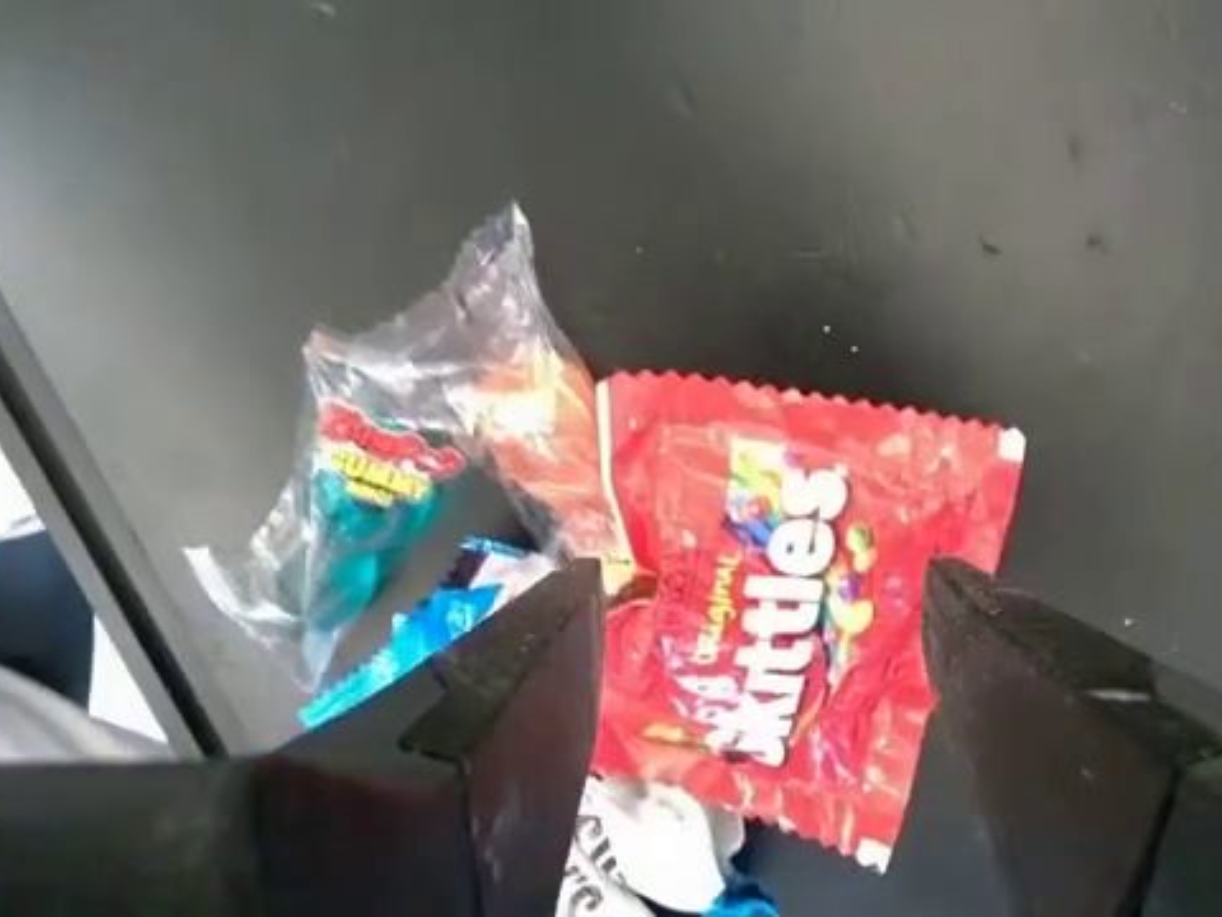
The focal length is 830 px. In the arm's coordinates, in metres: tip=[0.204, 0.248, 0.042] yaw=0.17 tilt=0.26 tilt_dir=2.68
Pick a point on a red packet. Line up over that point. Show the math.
Red packet: at (775, 599)
Spot straight below the gripper: (792, 539)
Error right in the image ~ -0.003 m
Error up in the image ~ -0.010 m
Image right, in the arm's axes = (cos(yaw), sin(yaw)) = (cos(0.17), sin(0.17)) = (0.986, 0.169)
Image up, in the arm's axes = (-sin(yaw), cos(yaw)) = (-0.169, 0.986)
Move = error right * image right + error up * image up = -0.003 * (0.986, 0.169) + (-0.010) * (-0.169, 0.986) = (-0.001, -0.010) m
Target = tip + move = (0.204, 0.248) + (-0.001, -0.010) = (0.203, 0.238) m
Length of the move = sqrt((-0.001)**2 + (-0.010)**2) = 0.010 m
Lined up already (within 0.02 m)? 0.010 < 0.02, so yes
